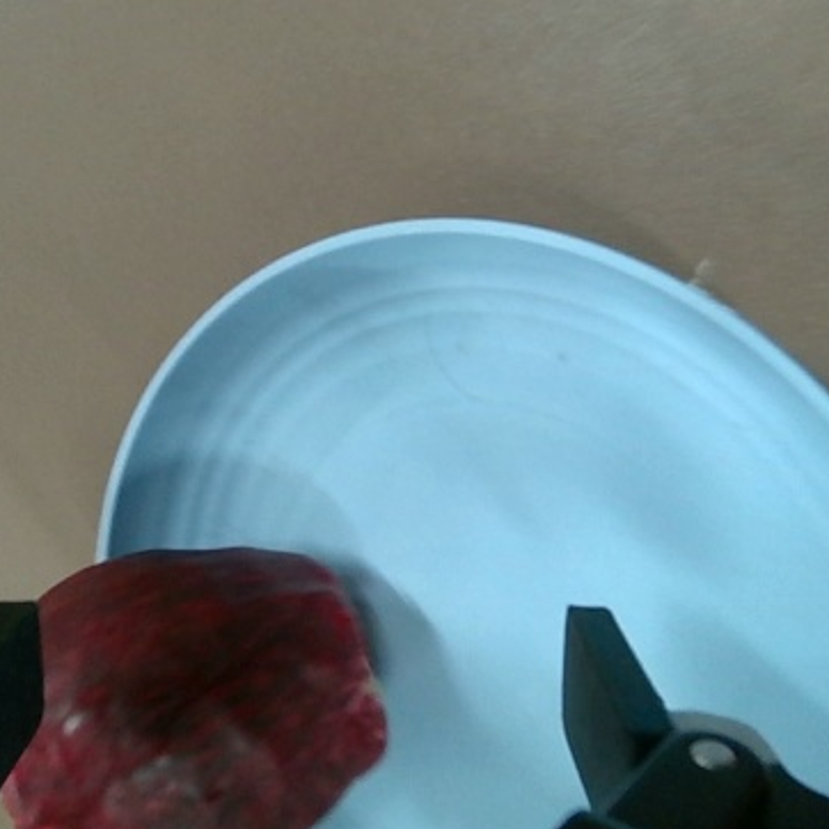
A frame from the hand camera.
What is the projected distance from the fingertips to the light blue plate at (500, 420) along the approach direction?
A: 0.144 metres B: 0.038 metres C: 0.074 metres D: 0.279 metres
Answer: B: 0.038 metres
aim check on the light blue plate, tolerance 0.04 metres
A: Yes B: No
Answer: B: No
